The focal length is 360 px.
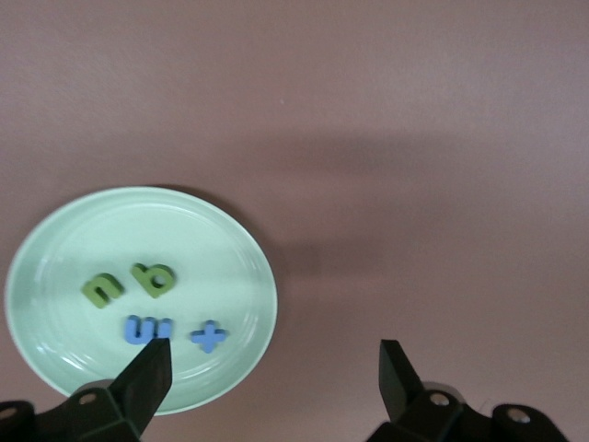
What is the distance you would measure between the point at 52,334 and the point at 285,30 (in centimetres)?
30.1

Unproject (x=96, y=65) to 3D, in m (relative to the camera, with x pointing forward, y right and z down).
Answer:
(0.249, -0.142, -0.112)

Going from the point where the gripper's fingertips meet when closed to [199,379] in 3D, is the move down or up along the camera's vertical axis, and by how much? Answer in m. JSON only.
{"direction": "down", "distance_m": 0.078}

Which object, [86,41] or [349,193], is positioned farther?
[349,193]

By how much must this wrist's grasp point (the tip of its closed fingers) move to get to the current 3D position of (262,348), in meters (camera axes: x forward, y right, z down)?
(0.142, -0.019, 0.044)

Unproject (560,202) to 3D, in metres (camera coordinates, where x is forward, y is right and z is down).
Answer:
(0.359, 0.268, -0.023)

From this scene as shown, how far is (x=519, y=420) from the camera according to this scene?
0.305 ft

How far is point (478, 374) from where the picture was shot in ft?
1.319

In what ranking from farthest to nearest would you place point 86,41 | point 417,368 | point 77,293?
point 417,368, point 77,293, point 86,41

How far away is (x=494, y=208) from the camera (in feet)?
1.135

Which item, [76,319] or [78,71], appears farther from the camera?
[76,319]

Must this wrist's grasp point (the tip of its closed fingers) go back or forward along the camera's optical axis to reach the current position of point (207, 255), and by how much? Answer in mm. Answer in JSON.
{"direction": "forward", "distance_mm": 134}

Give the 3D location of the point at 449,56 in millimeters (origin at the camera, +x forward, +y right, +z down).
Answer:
(296, 127, -141)

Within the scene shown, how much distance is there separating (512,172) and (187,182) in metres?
0.299

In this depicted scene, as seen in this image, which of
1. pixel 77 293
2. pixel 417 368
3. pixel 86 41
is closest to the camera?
pixel 86 41

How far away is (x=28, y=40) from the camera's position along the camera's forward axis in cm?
23.8

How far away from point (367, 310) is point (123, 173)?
0.818 feet

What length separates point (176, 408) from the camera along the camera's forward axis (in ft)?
1.020

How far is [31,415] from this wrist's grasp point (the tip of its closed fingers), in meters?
0.091

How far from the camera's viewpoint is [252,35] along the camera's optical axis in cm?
26.3

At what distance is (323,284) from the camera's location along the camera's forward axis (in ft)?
1.090

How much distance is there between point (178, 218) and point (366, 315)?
0.200 m

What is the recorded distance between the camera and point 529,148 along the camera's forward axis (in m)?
0.335

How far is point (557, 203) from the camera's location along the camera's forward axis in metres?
0.359

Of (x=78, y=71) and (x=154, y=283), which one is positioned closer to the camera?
(x=78, y=71)

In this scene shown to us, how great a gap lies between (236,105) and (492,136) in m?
0.232

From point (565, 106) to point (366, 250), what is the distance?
0.751 feet
